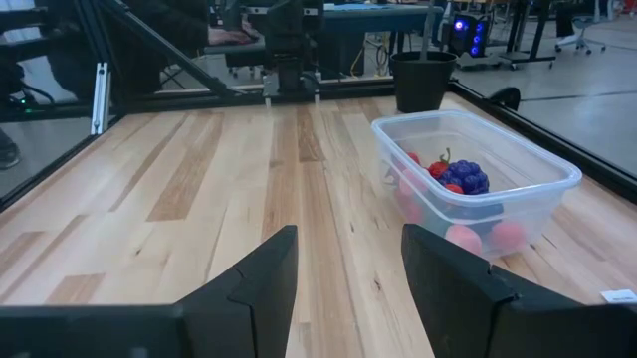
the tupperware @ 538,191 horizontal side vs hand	Right.
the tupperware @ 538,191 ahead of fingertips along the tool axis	4.6 in.
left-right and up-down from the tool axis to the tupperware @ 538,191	5.8 in to the right, 1.3 in down.
